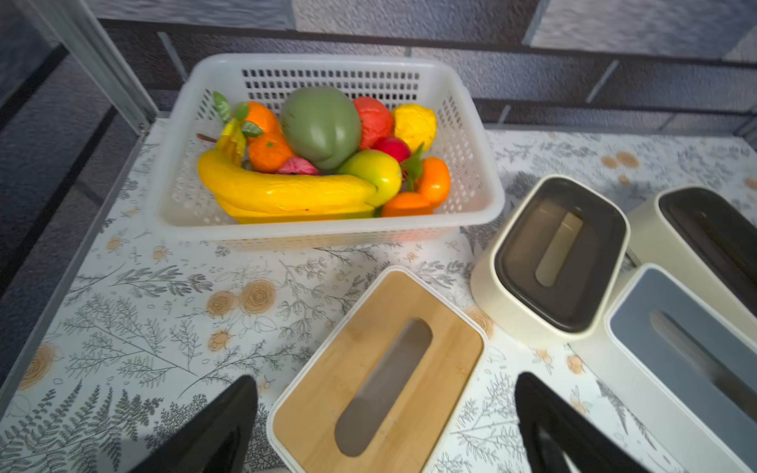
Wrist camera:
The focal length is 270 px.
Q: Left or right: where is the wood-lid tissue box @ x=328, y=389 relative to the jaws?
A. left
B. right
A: A. left
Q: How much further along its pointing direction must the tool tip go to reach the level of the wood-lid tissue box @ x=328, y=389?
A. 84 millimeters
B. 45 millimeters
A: A. 84 millimeters
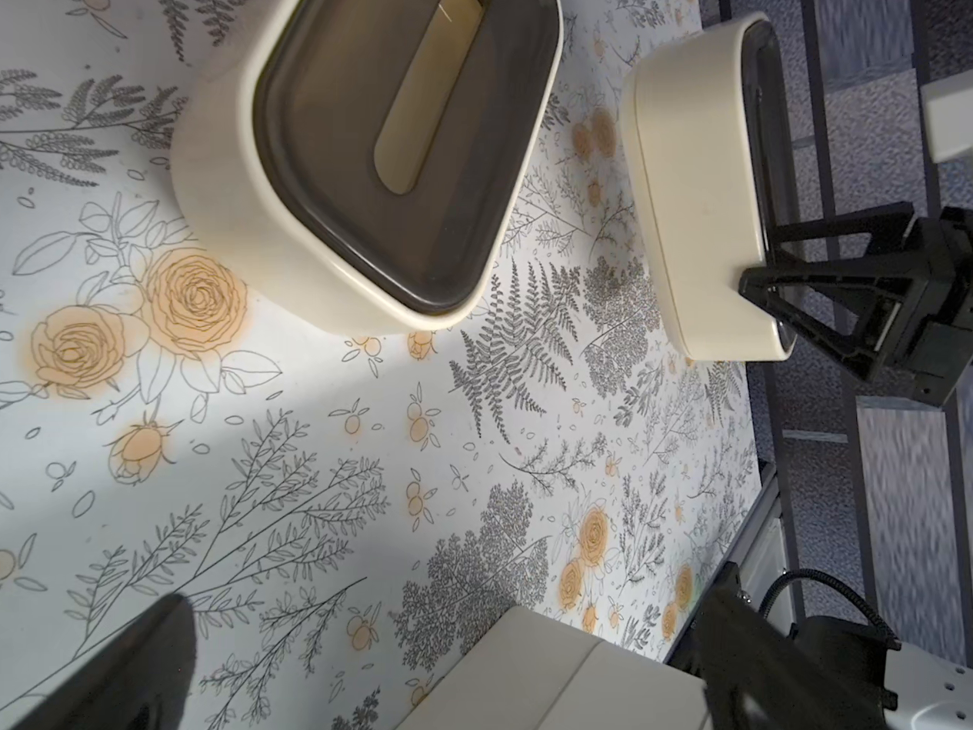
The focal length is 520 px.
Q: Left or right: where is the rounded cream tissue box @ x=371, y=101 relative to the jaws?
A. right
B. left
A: B. left
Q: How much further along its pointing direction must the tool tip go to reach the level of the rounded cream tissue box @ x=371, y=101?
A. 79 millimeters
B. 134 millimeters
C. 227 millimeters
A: B. 134 millimeters
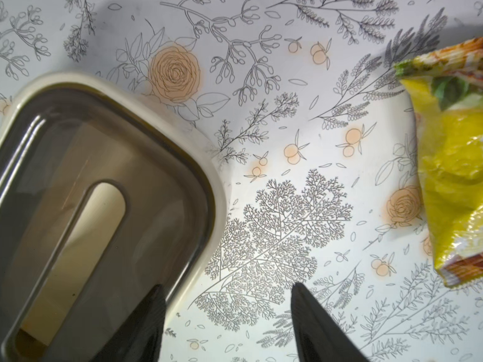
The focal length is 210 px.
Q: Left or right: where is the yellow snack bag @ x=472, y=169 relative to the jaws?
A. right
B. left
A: A. right
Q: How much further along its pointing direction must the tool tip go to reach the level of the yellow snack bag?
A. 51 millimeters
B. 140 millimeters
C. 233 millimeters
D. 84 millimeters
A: A. 51 millimeters
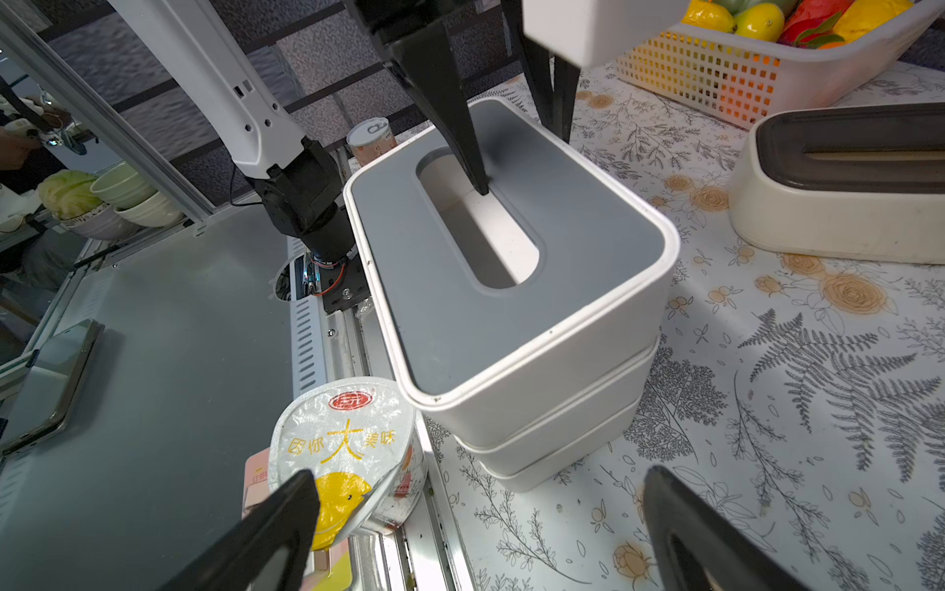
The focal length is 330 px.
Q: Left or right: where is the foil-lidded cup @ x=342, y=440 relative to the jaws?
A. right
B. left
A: B. left
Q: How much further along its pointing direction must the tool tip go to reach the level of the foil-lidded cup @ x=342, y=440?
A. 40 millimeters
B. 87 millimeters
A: B. 87 millimeters
